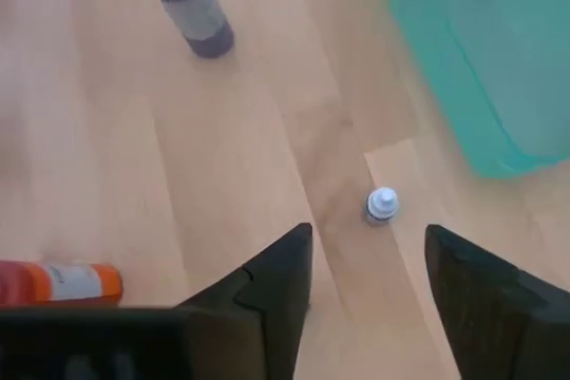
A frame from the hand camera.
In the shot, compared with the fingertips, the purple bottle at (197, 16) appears higher.
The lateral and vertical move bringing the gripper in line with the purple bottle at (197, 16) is 10.4 cm left and 8.4 cm up.
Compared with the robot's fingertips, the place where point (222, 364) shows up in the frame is lower.
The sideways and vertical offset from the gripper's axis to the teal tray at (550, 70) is 15.1 cm right and 4.9 cm up.
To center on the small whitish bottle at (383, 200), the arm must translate right.
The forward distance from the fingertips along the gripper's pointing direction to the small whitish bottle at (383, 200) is 8.6 cm.
